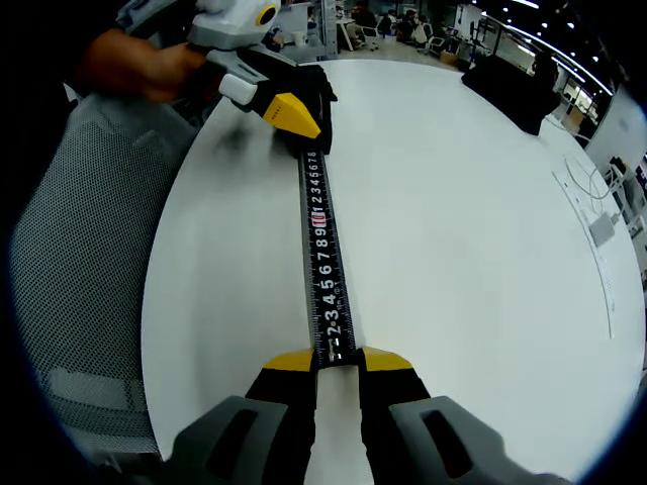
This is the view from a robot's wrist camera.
**I'm trying to tell which is farther from the camera, the blade at [321, 254] or the point at [460, 209].**
The point at [460, 209].

**The blade at [321, 254] to the point at [326, 391], how far?**
Approximately 9.0 centimetres.

**Find the difference in distance from the camera, the point at [390, 101] versus the point at [504, 252].**
Approximately 11.1 centimetres.

**Depth reading at the point at [205, 358]?**
Approximately 12.3 centimetres.

**Taking depth into account, what's the distance between the point at [298, 368] and the point at [493, 227]?**
Approximately 19.6 centimetres.

